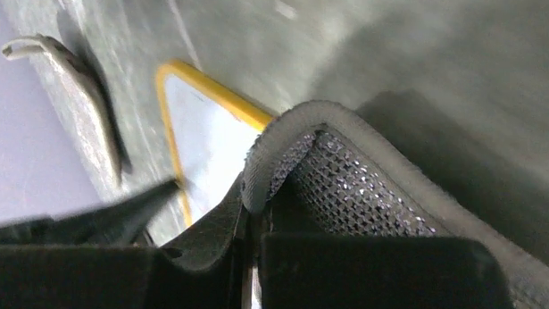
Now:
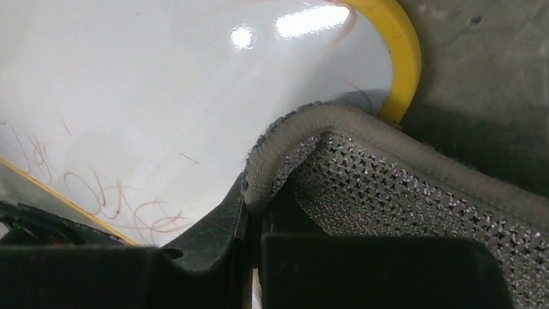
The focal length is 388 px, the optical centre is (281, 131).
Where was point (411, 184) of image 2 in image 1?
moved
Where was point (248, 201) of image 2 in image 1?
on the gripper
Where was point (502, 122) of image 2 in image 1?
moved
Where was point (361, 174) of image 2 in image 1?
moved
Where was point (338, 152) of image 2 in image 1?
moved
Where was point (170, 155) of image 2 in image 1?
out of view
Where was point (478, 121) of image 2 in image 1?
moved
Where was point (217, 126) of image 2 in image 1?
out of view
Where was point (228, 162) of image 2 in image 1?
out of view
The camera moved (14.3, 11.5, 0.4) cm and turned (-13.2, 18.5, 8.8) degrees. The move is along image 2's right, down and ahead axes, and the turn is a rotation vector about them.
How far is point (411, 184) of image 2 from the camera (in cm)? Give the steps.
In image 1: it moved, so can't triangulate
Depth by eye ≈ 10.2 cm
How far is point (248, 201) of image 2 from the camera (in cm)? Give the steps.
In image 1: it moves with the camera, so can't triangulate
Depth by eye ≈ 10.5 cm
